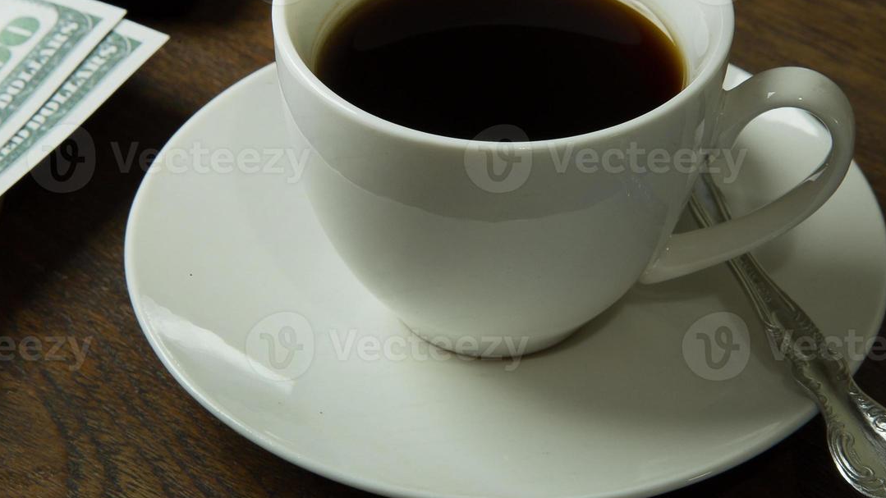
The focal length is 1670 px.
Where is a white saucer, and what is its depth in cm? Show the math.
Location: (446, 409)
Endpoints: (131, 301), (862, 355)
Apparent size = √((862 − 131)² + (355 − 301)²) = 733 px
Physical size ≈ 14.1 cm
Distance = focal length × physical size ÷ apparent size = 1670 × 14.1 ÷ 733 = 32.1 cm
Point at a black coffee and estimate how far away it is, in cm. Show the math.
Location: (500, 57)
Endpoints: (319, 54), (681, 61)
Apparent size = √((681 − 319)² + (61 − 54)²) = 362 px
Physical size ≈ 7.3 cm
Distance = focal length × physical size ÷ apparent size = 1670 × 7.3 ÷ 362 = 33.7 cm
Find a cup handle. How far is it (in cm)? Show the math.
Location: (787, 204)
Endpoints: (659, 282), (830, 79)
Apparent size = √((830 − 659)² + (282 − 79)²) = 265 px
Physical size ≈ 4.9 cm
Distance = focal length × physical size ÷ apparent size = 1670 × 4.9 ÷ 265 = 30.9 cm
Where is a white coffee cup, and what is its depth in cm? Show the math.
Location: (529, 196)
Endpoints: (277, 52), (819, 206)
Apparent size = √((819 − 277)² + (206 − 52)²) = 563 px
Physical size ≈ 10.3 cm
Distance = focal length × physical size ÷ apparent size = 1670 × 10.3 ÷ 563 = 30.6 cm
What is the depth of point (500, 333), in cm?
31.5
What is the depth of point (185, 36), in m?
0.41
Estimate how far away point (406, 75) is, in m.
0.34
